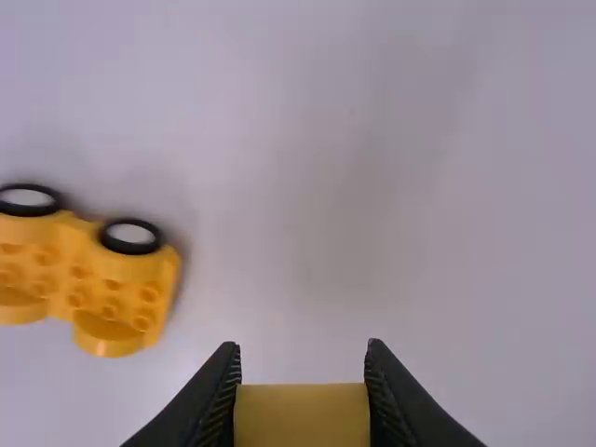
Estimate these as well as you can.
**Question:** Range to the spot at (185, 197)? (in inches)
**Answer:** Somewhere near 7 inches.

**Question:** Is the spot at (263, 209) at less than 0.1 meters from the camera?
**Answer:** no

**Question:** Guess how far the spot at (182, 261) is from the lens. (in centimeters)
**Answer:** I'd say 18 centimeters.

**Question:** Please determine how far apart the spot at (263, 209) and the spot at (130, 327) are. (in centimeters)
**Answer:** Looks like 9 centimeters.

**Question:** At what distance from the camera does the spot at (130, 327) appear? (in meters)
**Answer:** I'd say 0.17 meters.

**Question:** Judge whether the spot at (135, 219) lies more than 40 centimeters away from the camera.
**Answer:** no

